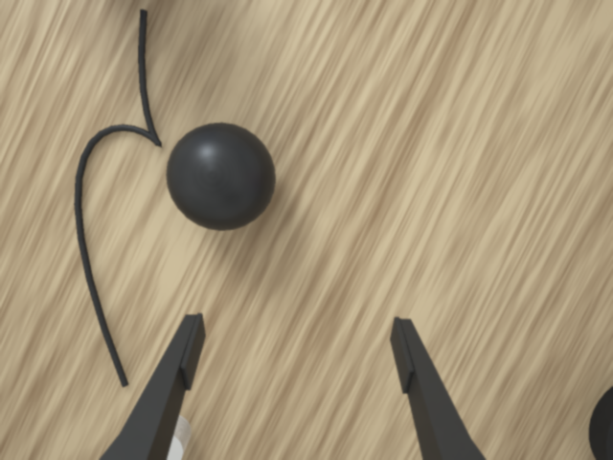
Input: Are you pointing at the ball at (220,176) closely enough that the miss is under 0.8 in? Reply YES or NO.
Output: NO
Input: Which is the closer one to the gripper tips, pixel (18,37) or pixel (139,137)? Reply in plain English.
Output: Checking pixel (18,37) against pixel (139,137), the one nearer my gripper is pixel (139,137).
Input: Is the closest approach of the TCP's axis to pixel (351,278) within 2 in? Reply YES or NO.
Output: NO
Input: 2 in forward along the gripper axis — would that still leave it short of the ball at (220,176)? Reply YES or NO.
Output: YES
